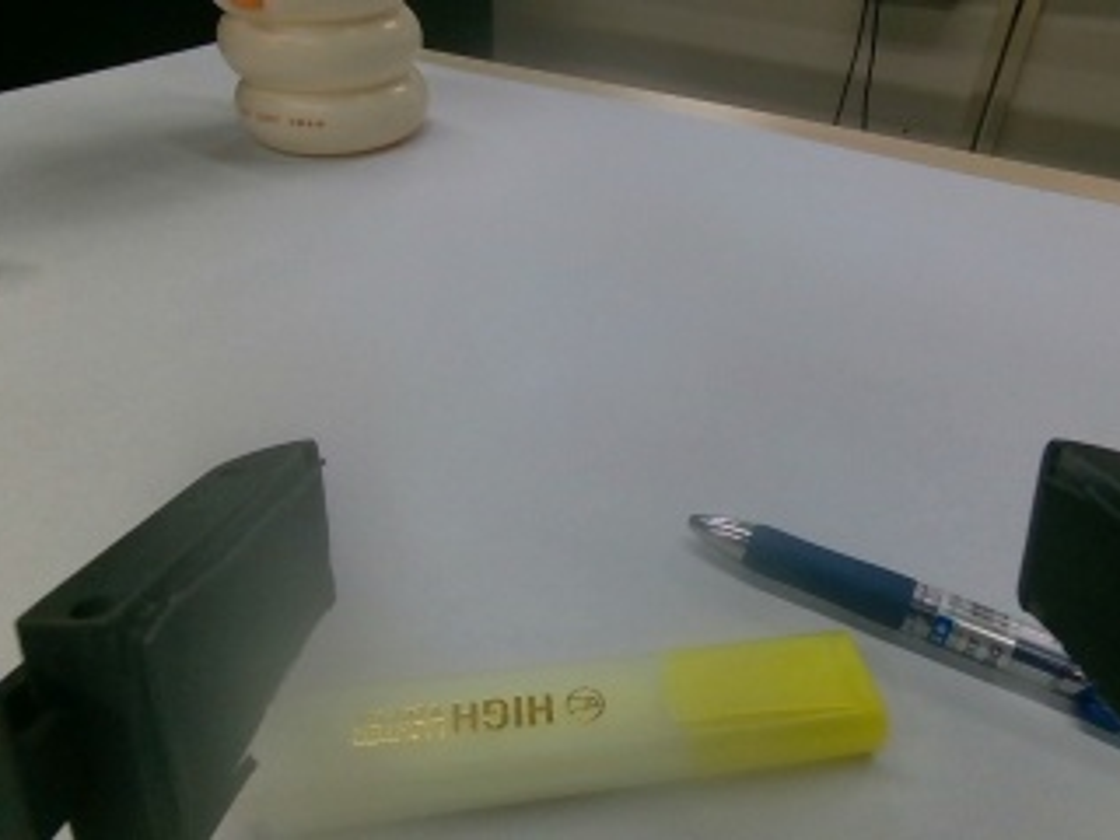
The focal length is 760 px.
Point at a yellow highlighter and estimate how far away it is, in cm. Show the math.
Location: (386, 754)
Edges: (557, 667), (574, 792)
Apparent size = √((574 - 557)² + (792 - 667)²) = 126 px
True size ≈ 2.2 cm
Depth = focal length · true size / apparent size = 760 · 2.2 / 126 = 13.3 cm
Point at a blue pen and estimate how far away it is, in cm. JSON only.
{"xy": [999, 642], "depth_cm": 16.1}
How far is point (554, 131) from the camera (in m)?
0.436
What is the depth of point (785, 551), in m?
0.179
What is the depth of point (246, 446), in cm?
22.0
